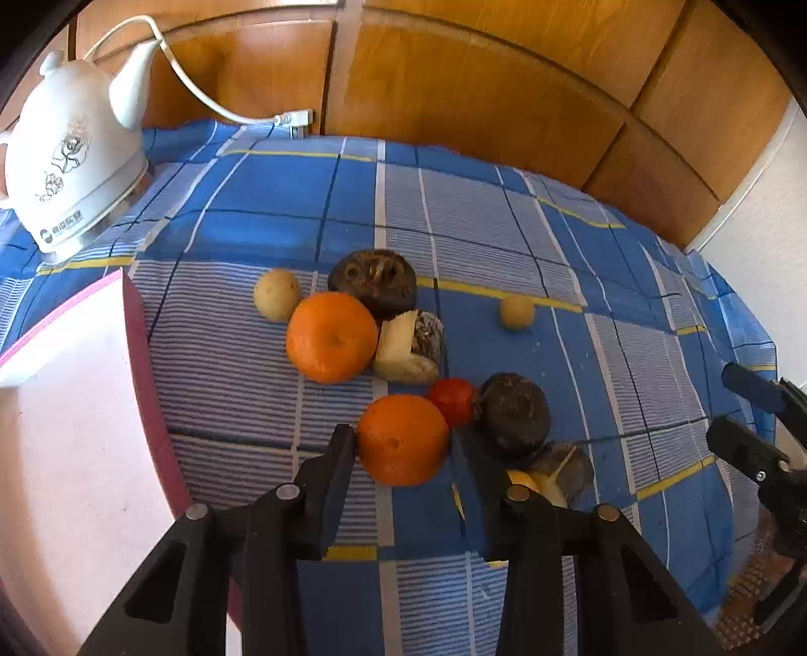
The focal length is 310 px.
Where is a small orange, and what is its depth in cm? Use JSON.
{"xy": [332, 335], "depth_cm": 12.7}
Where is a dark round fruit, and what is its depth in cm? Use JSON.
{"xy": [379, 276], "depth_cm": 16.0}
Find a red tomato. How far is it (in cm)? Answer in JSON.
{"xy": [452, 395], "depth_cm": 13.9}
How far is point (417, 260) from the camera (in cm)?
20.6
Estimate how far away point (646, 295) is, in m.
0.276
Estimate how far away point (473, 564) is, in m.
0.119
